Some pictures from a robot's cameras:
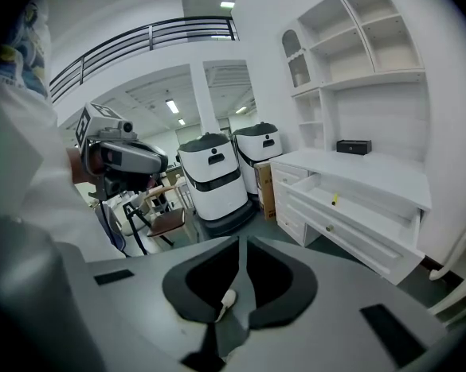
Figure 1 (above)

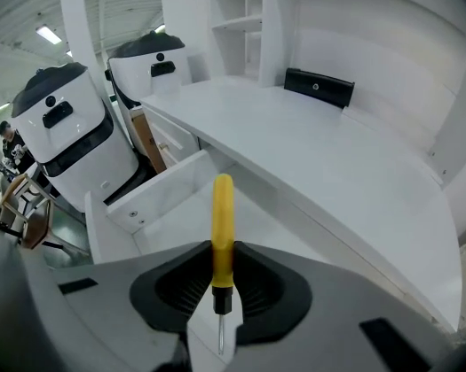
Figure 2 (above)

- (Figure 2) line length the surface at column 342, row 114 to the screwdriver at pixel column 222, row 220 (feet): 1.5
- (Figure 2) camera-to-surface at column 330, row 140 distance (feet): 0.7
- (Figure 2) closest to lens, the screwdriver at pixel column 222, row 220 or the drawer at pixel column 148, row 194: screwdriver
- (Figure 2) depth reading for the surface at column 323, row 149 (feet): 0.6
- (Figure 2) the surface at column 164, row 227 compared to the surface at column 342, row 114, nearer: surface at column 164, row 227
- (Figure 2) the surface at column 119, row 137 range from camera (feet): 2.1
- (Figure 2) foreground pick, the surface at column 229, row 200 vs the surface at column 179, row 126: surface at column 229, row 200
